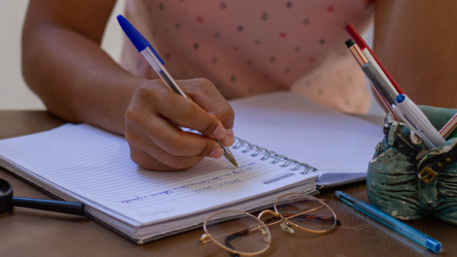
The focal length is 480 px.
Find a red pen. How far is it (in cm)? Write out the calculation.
Pixel: (372, 57)
Edges: (347, 25), (401, 93)
Apparent span = sqrt((401 - 347)**2 + (93 - 25)**2) = 87 px
Physical span ~ 6.3 cm
Depth = focal length * physical span / apparent span = 480 * 6.3 / 87 = 34.8 cm
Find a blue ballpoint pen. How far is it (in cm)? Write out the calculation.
Pixel: (159, 67)
Edges: (118, 15), (237, 166)
Apparent span = sqrt((237 - 118)**2 + (166 - 15)**2) = 192 px
Physical span ~ 14.8 cm
Depth = focal length * physical span / apparent span = 480 * 14.8 / 192 = 37.0 cm
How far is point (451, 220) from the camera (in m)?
0.329
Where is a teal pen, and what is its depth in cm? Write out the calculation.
Pixel: (390, 222)
Edges: (334, 192), (440, 249)
Apparent span = sqrt((440 - 334)**2 + (249 - 192)**2) = 120 px
Physical span ~ 8.1 cm
Depth = focal length * physical span / apparent span = 480 * 8.1 / 120 = 32.4 cm
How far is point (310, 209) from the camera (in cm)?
34.3
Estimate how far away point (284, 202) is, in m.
0.346
